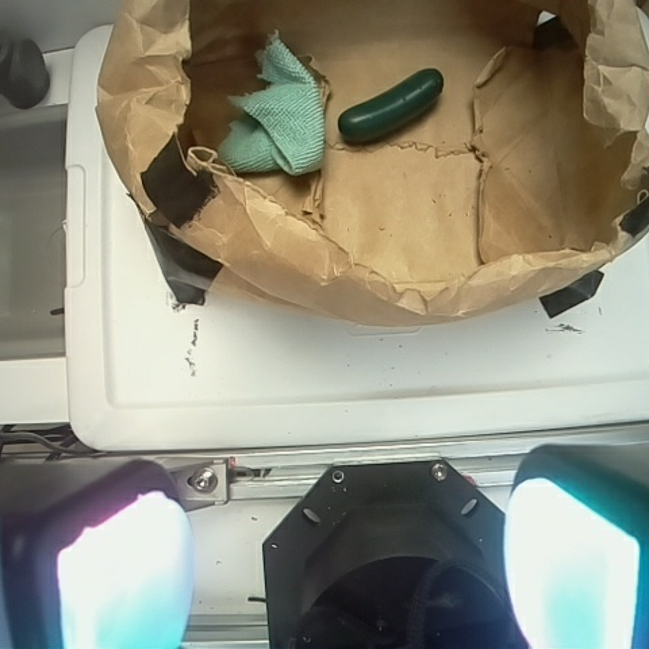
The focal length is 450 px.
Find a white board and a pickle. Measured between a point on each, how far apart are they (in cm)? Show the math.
White board: at (394, 365), depth: about 28.1 cm
Pickle: at (391, 106), depth: about 27.0 cm
Offset across the image: about 16.0 cm
Depth offset = 28.1 - 27.0 = 1.1 cm
Total distance = sqrt(offset across the image^2 + depth offset^2) = sqrt(16.0^2 + 1.1^2) = 16.0 cm
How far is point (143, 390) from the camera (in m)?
0.284
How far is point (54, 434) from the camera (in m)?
0.288
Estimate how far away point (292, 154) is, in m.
0.255
